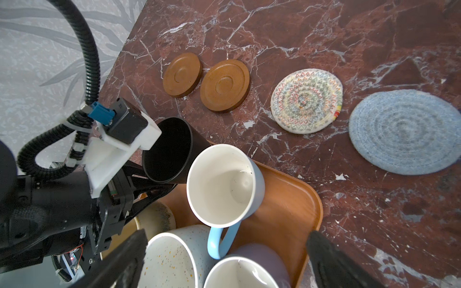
[request] Tell me the sideways offset of the white cup located at (172, 257) relative to the end effector. Measure in millimeters.
[reply] left 78
[request] How far forward until the jaws are level with the light blue cup located at (224, 184)? Measure in millimeters. Digits only.
[reply] 144
[request] Find: distance between gripper tips and the grey coaster located at (404, 131). Measure in millimeters. Digits only.
[reply] 259
[request] What is the two-direction offset between the gripper axis and the cream woven coaster located at (306, 99)? Measure in millimeters.
[reply] right 136, up 31
[request] How far is the white cup located at (172, 257) in front of your fingers, counting only the direction they point? Measure in millimeters. Digits only.
[reply] 90
